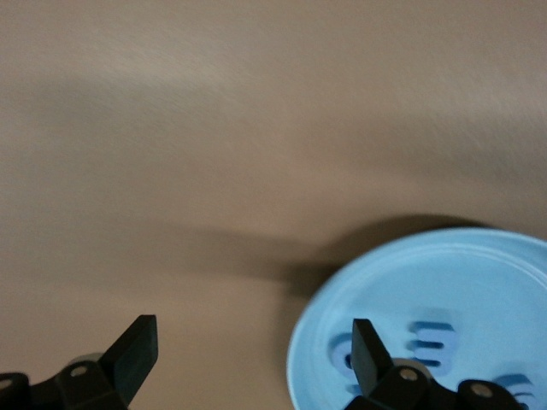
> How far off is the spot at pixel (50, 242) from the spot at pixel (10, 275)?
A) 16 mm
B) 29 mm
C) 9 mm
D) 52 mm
D
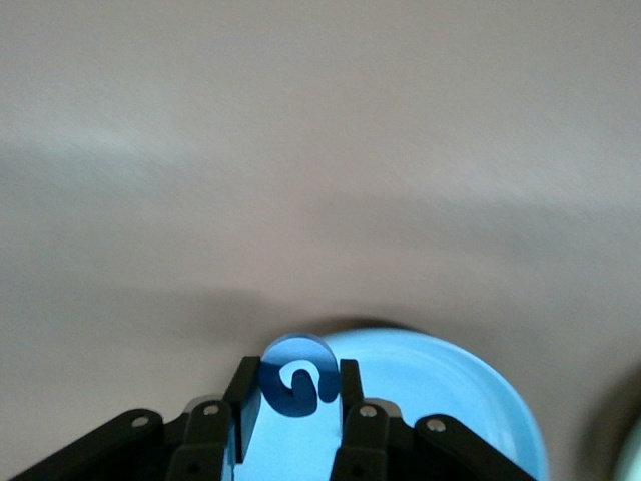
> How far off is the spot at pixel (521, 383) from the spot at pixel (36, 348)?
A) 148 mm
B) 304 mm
B
